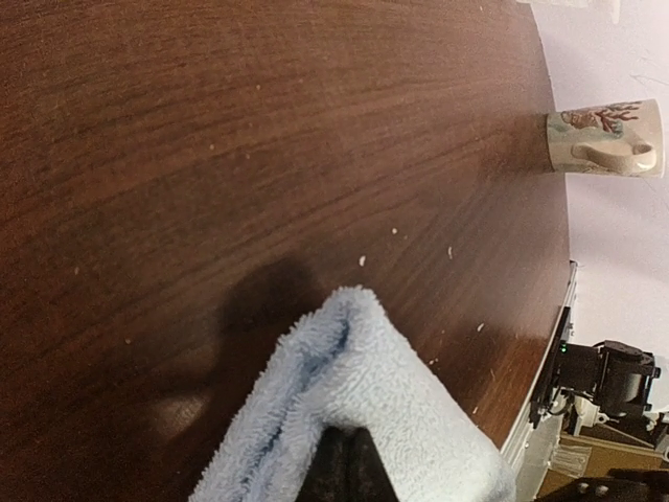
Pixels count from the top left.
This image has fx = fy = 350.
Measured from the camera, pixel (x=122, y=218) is 6.7 cm away.
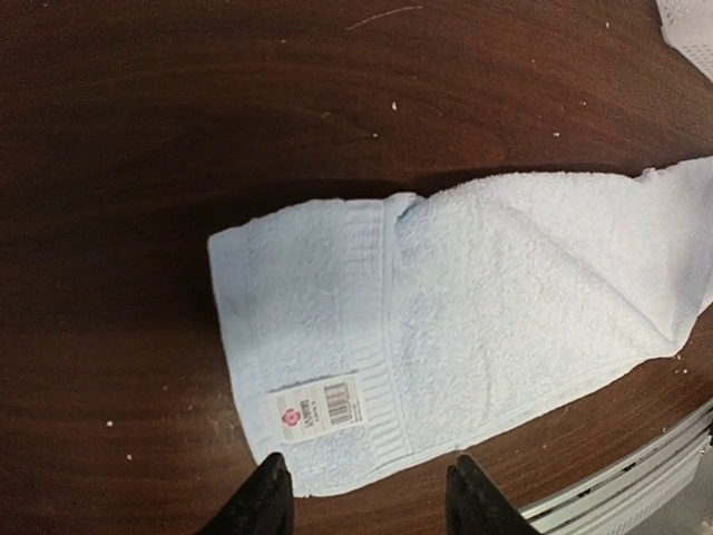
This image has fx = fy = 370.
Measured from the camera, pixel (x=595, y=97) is 23.6 cm away.
